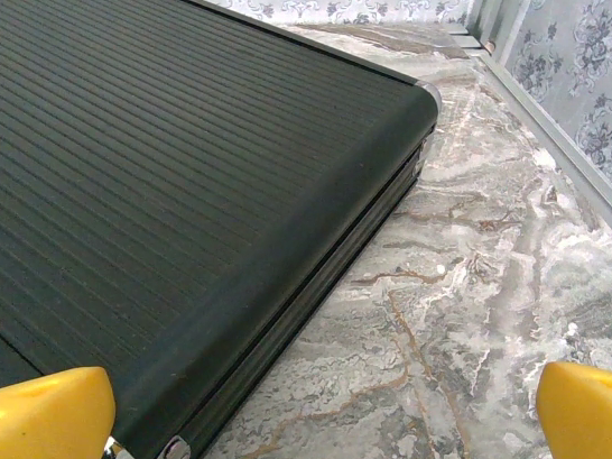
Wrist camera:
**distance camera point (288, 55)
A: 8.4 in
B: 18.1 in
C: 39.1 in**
A

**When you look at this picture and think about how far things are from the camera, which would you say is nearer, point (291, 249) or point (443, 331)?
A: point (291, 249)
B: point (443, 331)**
A

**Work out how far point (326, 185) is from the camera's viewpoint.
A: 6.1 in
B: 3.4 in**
A

